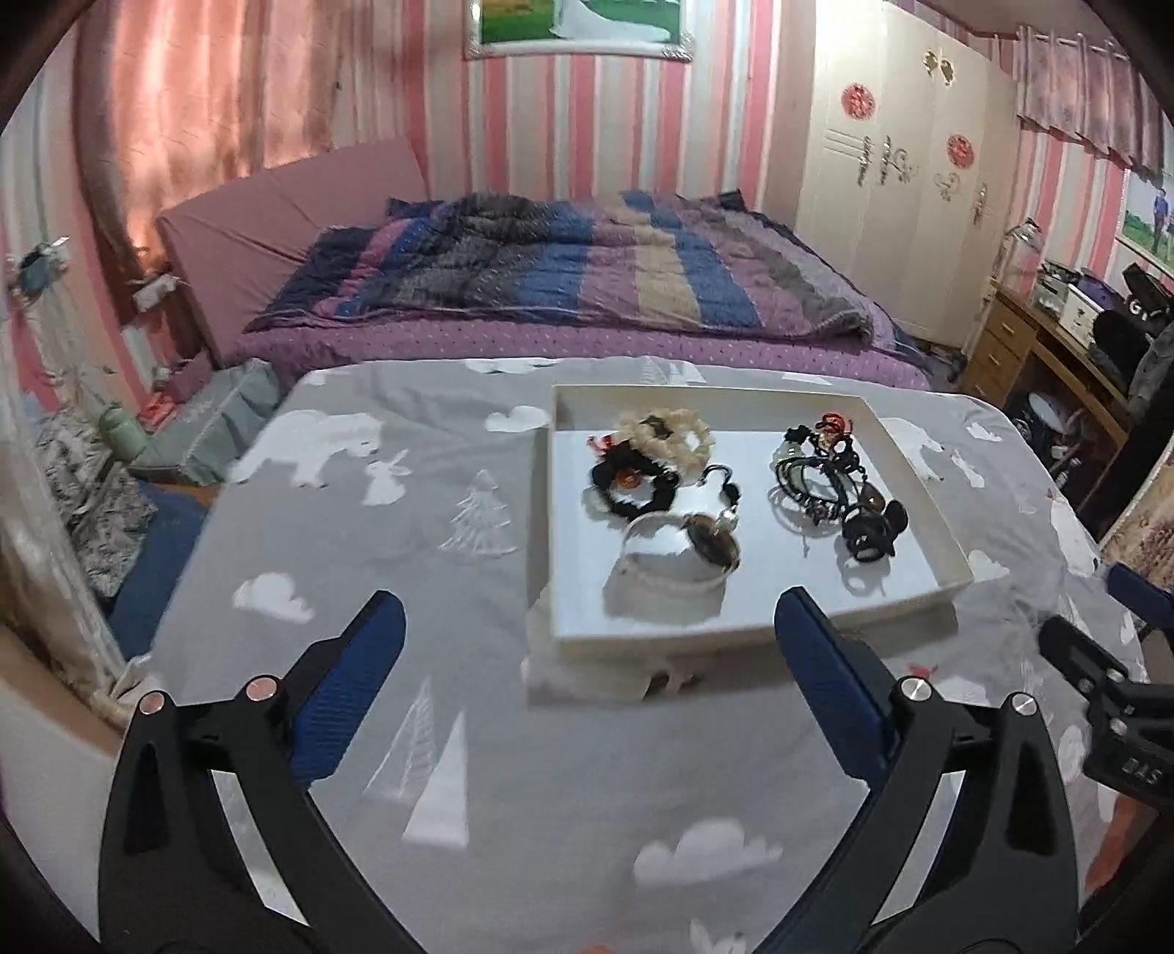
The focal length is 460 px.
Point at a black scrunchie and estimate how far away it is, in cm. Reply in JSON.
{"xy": [621, 459], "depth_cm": 35.1}
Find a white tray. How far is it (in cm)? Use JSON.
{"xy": [784, 551], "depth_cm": 31.5}
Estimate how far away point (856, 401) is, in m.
0.41
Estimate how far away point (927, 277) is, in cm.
202.2
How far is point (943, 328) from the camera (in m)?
2.22
